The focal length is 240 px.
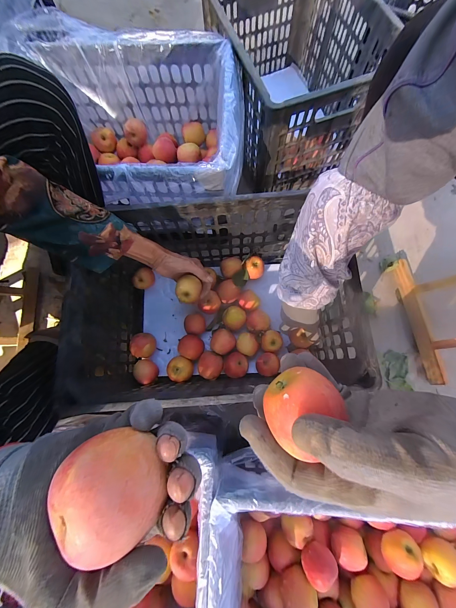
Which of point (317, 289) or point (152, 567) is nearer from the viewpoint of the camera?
point (152, 567)

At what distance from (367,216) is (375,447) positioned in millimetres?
249

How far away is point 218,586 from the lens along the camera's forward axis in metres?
0.296

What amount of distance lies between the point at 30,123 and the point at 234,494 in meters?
0.563

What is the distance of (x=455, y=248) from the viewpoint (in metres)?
0.726

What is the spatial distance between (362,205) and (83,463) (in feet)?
1.077

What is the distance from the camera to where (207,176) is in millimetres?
443

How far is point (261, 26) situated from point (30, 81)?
2.541 ft

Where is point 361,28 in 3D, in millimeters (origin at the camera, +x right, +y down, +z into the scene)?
(318, -658, 567)

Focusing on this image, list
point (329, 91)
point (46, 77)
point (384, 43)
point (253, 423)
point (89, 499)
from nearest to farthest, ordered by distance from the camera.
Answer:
point (89, 499), point (253, 423), point (46, 77), point (329, 91), point (384, 43)

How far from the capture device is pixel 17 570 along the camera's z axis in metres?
0.123

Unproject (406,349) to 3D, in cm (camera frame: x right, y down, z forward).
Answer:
(45.9, 11.7, 61.2)

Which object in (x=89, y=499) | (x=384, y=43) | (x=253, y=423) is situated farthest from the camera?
(x=384, y=43)

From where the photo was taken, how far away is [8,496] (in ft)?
0.448

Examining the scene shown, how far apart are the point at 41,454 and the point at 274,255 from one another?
2.009ft

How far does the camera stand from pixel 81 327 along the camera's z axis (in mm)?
416

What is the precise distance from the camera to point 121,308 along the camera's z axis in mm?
585

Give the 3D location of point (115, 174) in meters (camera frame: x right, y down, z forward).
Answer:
(-0.213, -0.245, 0.451)

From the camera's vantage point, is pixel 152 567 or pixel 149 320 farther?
pixel 149 320

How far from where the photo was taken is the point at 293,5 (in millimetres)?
696

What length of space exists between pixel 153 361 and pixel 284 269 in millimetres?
414

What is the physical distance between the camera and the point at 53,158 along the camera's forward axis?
0.347 meters
